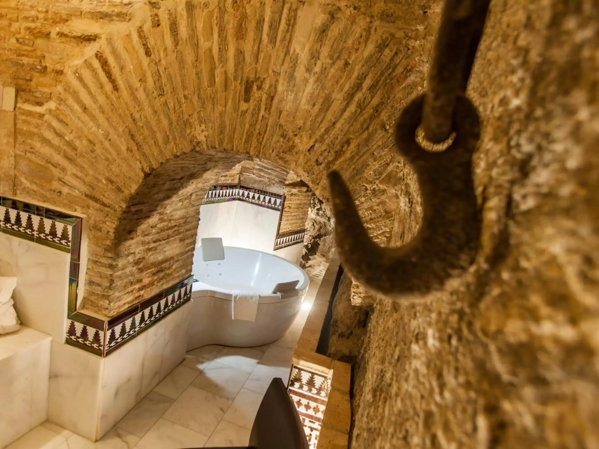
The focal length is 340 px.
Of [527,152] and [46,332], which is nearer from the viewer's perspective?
[527,152]

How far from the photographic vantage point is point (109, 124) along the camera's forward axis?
69.6 inches

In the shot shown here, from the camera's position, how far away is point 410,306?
1.85 feet

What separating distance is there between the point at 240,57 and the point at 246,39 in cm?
7

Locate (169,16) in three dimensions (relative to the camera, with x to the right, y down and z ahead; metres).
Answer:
(-0.58, -0.92, 1.49)

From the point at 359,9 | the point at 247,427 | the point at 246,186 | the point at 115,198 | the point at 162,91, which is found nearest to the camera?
the point at 359,9

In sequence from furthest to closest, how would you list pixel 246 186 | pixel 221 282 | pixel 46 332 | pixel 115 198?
1. pixel 246 186
2. pixel 221 282
3. pixel 46 332
4. pixel 115 198

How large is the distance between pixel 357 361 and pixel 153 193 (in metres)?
1.54

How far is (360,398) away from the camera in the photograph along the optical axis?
3.74ft

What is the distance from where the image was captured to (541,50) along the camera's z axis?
1.05ft

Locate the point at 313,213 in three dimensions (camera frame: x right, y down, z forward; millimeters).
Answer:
(253, -203, 6210)

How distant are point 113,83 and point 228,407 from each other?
2630 mm

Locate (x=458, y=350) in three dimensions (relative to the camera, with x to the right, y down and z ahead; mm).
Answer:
(164, 131, 361)

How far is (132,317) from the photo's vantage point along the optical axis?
2445 millimetres

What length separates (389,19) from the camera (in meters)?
1.19

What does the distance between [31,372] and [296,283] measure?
2.56 m

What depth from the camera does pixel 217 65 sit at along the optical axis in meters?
1.47

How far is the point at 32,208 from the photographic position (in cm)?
214

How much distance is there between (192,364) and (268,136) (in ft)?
8.93

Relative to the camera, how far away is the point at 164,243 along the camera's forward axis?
8.56 ft

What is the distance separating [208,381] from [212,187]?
2.47 m

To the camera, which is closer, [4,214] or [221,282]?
[4,214]

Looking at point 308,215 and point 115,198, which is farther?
point 308,215
